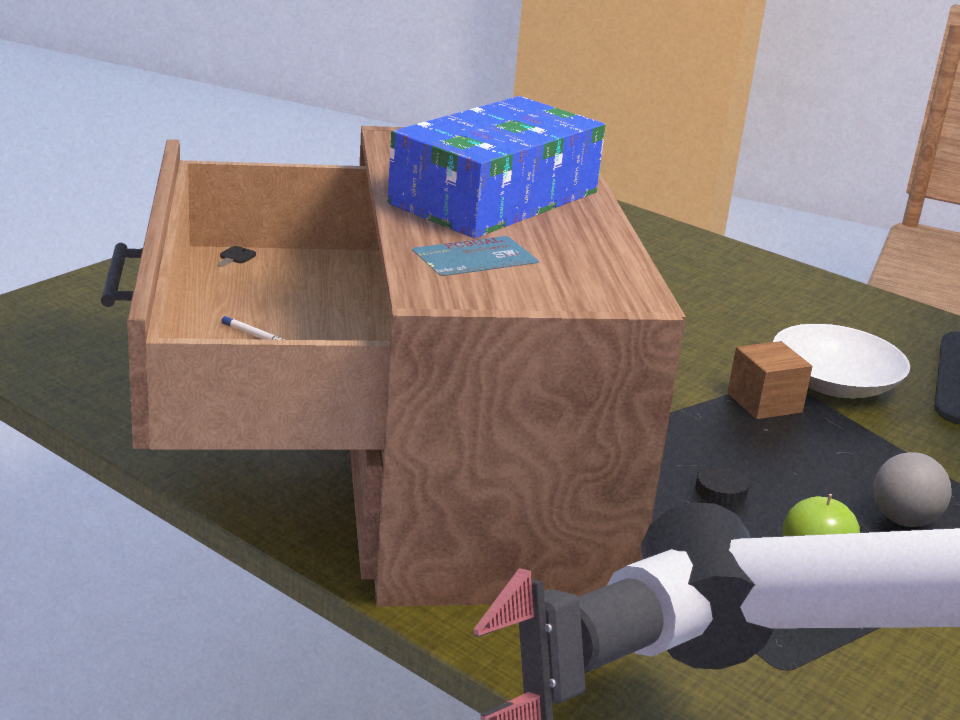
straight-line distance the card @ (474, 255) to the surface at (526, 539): 22.4 centimeters
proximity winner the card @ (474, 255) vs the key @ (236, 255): The card
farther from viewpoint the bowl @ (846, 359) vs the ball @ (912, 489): The bowl
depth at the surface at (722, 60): 306.7 centimeters
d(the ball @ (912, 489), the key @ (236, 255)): 65.7 centimeters
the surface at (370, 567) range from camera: 106.3 centimeters
